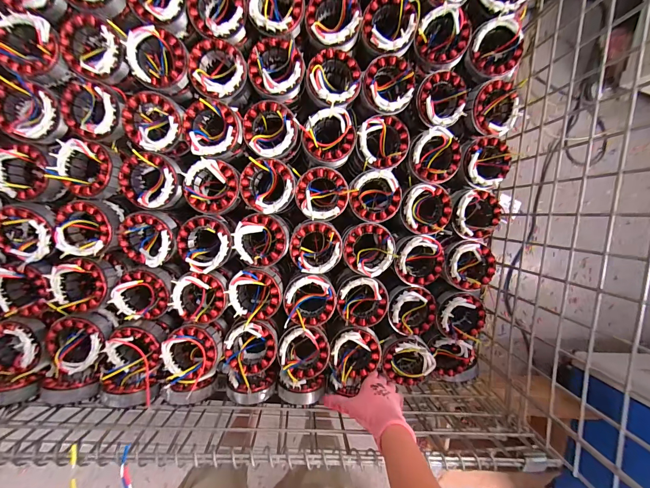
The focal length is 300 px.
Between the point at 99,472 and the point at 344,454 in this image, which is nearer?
the point at 344,454

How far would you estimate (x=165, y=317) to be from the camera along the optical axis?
54.4 centimetres

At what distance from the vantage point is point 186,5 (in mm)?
461

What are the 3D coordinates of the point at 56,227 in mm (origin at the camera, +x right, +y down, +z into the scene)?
(-406, -25, 460)

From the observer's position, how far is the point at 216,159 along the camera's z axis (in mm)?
484

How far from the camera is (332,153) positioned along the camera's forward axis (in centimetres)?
49.4

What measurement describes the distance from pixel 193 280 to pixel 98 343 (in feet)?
0.588

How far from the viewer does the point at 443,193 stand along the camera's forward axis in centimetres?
51.9

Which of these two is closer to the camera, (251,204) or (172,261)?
(251,204)

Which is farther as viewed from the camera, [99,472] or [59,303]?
[99,472]

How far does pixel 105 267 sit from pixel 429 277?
1.758 ft

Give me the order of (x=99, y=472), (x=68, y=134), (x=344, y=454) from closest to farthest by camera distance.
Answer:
(x=344, y=454) → (x=68, y=134) → (x=99, y=472)

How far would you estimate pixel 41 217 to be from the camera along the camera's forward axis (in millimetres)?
459

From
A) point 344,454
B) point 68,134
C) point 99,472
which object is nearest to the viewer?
point 344,454

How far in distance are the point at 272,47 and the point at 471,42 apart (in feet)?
1.063

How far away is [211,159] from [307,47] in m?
0.252

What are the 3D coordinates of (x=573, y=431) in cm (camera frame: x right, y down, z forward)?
(33.7, 25.4, 41.3)

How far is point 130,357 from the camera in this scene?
0.510 metres

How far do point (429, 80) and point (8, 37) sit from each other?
629 mm

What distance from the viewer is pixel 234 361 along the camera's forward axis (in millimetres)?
502

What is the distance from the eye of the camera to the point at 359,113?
552 millimetres

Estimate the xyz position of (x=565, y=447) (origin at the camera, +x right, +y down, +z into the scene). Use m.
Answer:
(0.334, 0.282, 0.423)

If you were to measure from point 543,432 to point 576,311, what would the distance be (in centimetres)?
67.2
